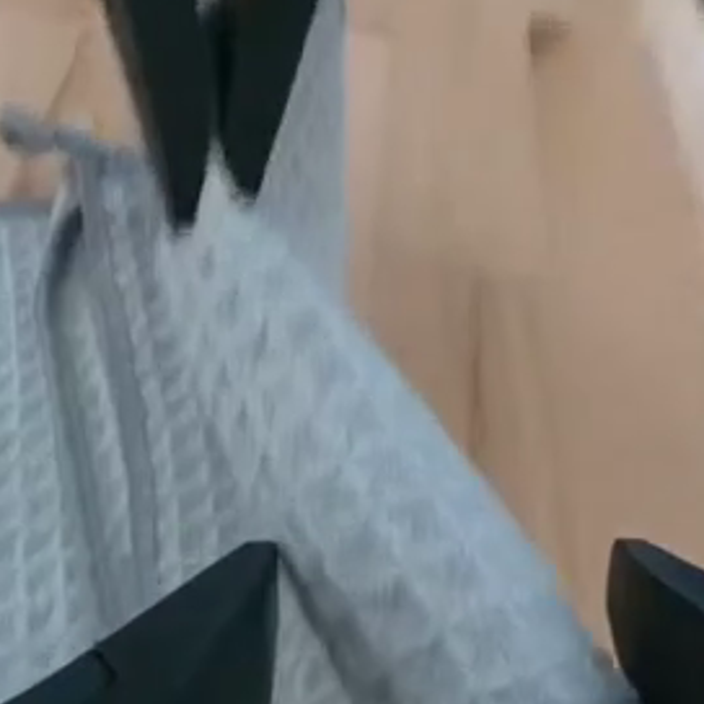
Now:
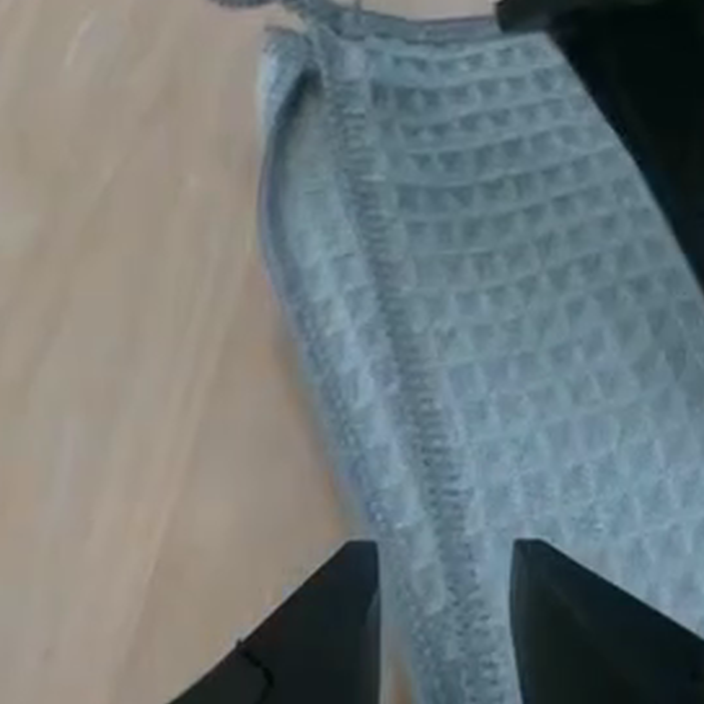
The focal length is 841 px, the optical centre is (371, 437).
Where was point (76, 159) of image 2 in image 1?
out of view
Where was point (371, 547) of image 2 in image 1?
on the gripper
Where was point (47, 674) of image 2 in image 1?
out of view
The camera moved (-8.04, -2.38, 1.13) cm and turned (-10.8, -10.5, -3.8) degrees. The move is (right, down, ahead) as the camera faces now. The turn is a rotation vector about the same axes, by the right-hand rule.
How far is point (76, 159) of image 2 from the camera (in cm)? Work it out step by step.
Same point in image 1: out of view, so can't triangulate
Depth ≈ 18.7 cm
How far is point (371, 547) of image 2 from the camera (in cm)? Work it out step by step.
Same point in image 1: it moves with the camera, so can't triangulate
Depth ≈ 10.4 cm
